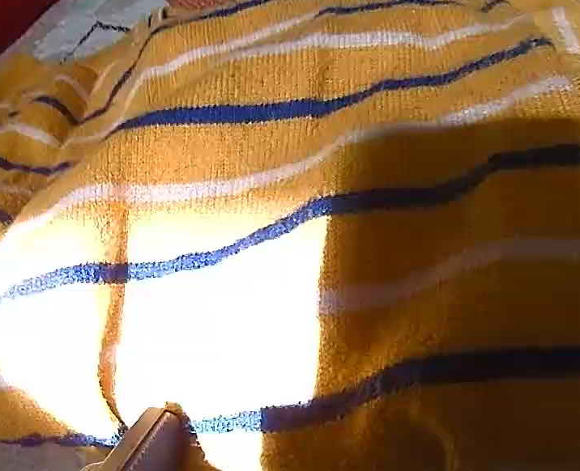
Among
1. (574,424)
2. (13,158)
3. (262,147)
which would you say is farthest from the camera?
(13,158)

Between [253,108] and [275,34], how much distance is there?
1.57 inches

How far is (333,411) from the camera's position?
0.09 meters

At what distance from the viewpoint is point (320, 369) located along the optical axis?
0.09 meters

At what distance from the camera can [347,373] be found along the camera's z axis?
91mm

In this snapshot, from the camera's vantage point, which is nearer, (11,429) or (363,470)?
(363,470)

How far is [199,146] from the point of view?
124mm

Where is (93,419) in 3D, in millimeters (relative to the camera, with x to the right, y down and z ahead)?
(-53, 46, 118)

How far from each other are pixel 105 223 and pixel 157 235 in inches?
0.62

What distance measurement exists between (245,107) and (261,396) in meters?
0.07

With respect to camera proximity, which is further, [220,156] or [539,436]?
[220,156]

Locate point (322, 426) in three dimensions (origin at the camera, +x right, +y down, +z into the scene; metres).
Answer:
(0.005, 0.037, 0.091)

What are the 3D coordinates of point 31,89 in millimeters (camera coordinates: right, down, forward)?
(-143, -79, 236)

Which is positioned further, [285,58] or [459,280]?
[285,58]

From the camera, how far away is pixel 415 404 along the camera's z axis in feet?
0.26

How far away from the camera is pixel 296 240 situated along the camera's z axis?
0.10 m

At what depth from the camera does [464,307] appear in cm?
8.2

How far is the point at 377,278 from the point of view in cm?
9.4

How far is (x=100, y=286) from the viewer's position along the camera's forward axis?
11.9 centimetres

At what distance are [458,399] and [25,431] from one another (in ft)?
0.40

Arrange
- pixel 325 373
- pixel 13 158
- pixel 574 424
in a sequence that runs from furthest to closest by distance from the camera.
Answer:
1. pixel 13 158
2. pixel 325 373
3. pixel 574 424

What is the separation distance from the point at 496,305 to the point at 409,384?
0.067 feet

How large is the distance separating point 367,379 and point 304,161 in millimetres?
50
